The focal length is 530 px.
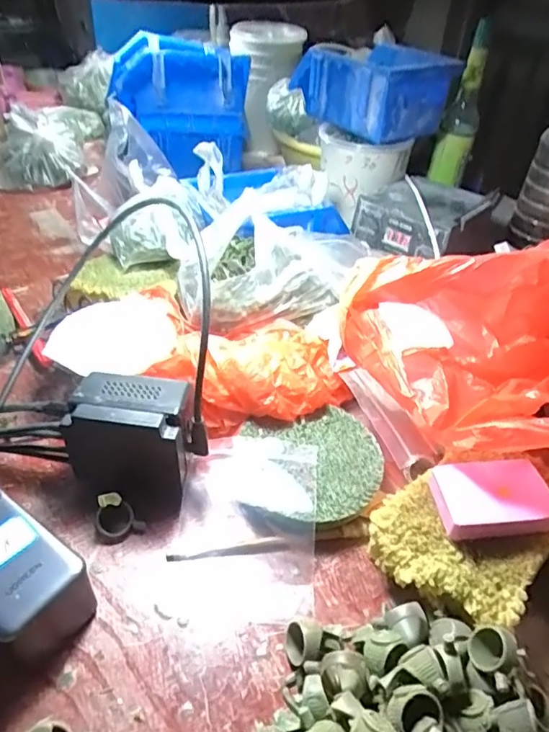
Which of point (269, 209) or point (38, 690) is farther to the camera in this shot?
point (269, 209)

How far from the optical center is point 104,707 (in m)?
0.29

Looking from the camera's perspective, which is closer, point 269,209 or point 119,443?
point 119,443

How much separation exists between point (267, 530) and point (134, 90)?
26.19 inches

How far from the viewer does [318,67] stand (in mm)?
672

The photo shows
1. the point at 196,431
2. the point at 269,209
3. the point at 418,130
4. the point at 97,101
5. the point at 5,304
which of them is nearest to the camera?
the point at 196,431

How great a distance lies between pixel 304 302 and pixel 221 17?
32.29 inches

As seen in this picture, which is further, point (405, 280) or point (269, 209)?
point (269, 209)

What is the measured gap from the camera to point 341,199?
0.70m

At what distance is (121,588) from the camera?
33.3cm

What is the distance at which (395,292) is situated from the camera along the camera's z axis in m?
0.38

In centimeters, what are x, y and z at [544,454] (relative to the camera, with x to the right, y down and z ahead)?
(19.6, 6.4, 38.8)

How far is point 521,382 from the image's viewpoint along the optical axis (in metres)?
0.37

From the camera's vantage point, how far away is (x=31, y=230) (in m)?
0.64

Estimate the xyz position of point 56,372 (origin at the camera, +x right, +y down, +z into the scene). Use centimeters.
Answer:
(-19.3, 0.6, 47.4)

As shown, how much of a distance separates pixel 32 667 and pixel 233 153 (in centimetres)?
72.1

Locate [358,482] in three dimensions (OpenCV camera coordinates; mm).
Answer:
(60, 83, 382)

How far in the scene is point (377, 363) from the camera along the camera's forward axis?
38.9 centimetres

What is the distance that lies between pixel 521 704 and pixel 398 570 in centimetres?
8.8

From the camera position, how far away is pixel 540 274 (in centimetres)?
40.1

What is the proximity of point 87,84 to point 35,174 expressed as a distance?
14.60 inches

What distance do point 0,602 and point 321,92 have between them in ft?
2.20

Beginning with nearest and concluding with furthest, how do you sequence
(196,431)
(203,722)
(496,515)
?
(203,722), (496,515), (196,431)
